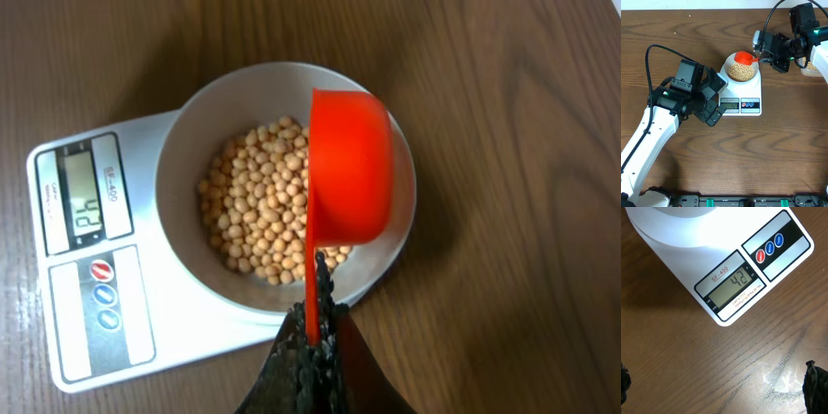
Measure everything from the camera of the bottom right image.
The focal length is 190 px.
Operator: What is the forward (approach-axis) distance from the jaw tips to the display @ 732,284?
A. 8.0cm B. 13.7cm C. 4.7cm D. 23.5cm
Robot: B.
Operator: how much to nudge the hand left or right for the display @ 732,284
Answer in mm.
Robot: Right by 18mm.
